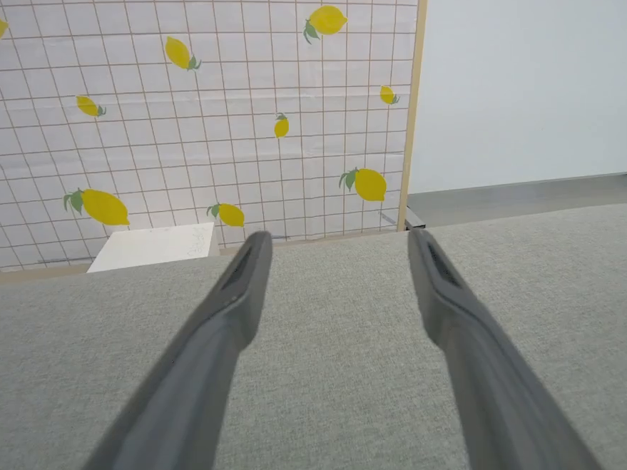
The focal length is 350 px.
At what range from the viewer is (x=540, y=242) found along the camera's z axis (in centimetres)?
31.6

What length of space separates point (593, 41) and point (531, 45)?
0.219 metres

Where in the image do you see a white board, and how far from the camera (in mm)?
(557, 79), 969 mm

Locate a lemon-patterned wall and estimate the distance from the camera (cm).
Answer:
[143, 114], 66.8 cm

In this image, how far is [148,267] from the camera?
315 mm

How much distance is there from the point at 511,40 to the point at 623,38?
39.6 cm

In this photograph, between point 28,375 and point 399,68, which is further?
point 399,68

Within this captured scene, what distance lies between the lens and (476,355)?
2.59 inches

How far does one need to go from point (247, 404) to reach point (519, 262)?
9.48 inches

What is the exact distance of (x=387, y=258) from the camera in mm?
300

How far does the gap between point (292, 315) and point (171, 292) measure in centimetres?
9.9

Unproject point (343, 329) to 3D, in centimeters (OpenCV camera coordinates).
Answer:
(1.9, 6.0, 22.4)

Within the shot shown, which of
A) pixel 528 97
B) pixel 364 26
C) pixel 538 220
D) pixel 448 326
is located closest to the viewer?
pixel 448 326

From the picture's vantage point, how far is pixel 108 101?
646 mm

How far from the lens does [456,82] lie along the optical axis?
92.1 cm

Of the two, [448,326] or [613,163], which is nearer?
[448,326]

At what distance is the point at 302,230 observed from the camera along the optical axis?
87.0cm

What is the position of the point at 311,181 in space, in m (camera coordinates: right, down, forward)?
(-0.005, -0.125, 0.804)

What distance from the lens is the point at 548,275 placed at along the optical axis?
0.877ft
